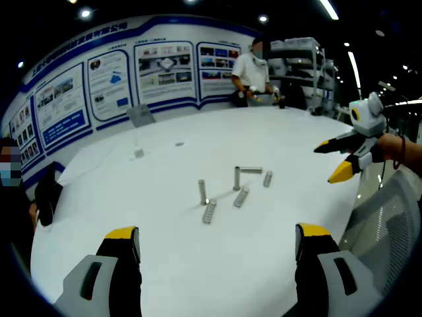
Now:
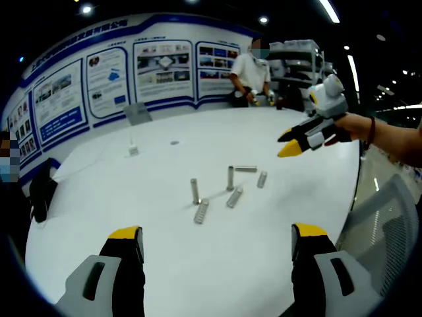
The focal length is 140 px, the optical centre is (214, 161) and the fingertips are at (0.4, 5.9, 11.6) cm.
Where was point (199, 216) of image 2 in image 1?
[207, 216]
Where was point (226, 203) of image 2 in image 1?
[233, 202]
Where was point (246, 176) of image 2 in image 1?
[252, 176]
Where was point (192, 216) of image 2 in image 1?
[200, 217]
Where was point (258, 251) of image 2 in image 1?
[264, 250]
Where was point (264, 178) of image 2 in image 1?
[269, 178]
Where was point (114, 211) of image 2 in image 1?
[119, 212]
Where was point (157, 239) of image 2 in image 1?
[164, 240]
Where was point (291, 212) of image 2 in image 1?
[296, 210]
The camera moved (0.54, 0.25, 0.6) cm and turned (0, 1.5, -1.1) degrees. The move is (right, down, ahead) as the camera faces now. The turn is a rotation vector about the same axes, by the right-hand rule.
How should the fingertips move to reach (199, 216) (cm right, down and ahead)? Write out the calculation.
In image 1: (207, 216)
Lens distortion: small
Without the rotation = (207, 216) rotated by (0, -1.5, 1.1) degrees = (202, 216)
Disparity in x = 202 - 199 = 3 px, too small to triangulate
Depth by eye ≈ 24.0 cm
Right of the camera ≈ -2.6 cm
Down from the camera ≈ 9.9 cm
Offset = (right, down, depth) - fingertips = (-2.6, 9.9, 24.0) - (0.4, 5.9, 11.6) = (-3.0, 4.0, 12.4) cm
Would closing now pinch that exact spot? no
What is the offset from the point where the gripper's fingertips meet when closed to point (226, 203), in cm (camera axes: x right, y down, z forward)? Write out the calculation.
In image 1: (233, 202)
Lens distortion: small
Without the rotation = (233, 202) rotated by (0, -1.5, 1.1) degrees = (228, 202)
Disparity in x = 228 - 226 = 2 px, too small to triangulate
Depth by eye ≈ 26.6 cm
Right of the camera ≈ 2.4 cm
Down from the camera ≈ 8.1 cm
Offset = (right, down, depth) - fingertips = (2.4, 8.1, 26.6) - (0.4, 5.9, 11.6) = (2.0, 2.2, 15.0) cm
Would closing now pinch that exact spot? no
